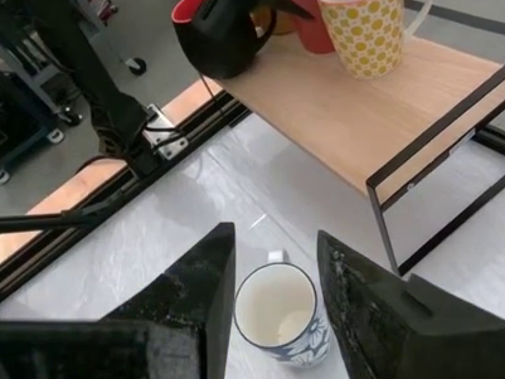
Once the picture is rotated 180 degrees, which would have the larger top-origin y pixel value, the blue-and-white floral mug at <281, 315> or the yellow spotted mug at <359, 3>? The yellow spotted mug.
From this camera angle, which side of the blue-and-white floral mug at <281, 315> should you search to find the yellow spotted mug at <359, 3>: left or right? Right.
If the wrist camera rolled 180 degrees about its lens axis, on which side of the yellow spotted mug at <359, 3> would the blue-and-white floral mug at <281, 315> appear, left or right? Right.
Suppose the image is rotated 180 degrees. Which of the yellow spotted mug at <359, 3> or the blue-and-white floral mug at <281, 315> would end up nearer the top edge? The blue-and-white floral mug.
